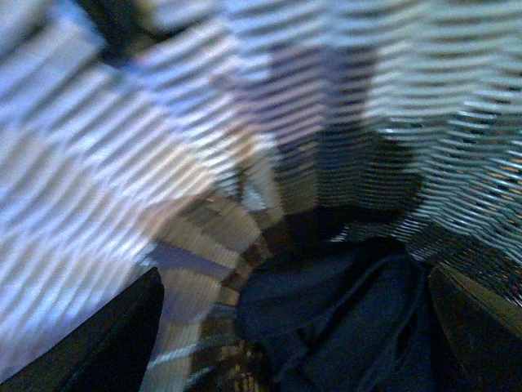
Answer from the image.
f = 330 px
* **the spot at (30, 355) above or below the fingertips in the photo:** below
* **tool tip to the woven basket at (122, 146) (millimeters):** 88
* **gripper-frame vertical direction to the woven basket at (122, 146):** up
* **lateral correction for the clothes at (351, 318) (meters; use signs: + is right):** 0.076
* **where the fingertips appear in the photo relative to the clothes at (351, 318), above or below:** above
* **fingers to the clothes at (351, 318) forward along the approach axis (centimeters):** 13.1
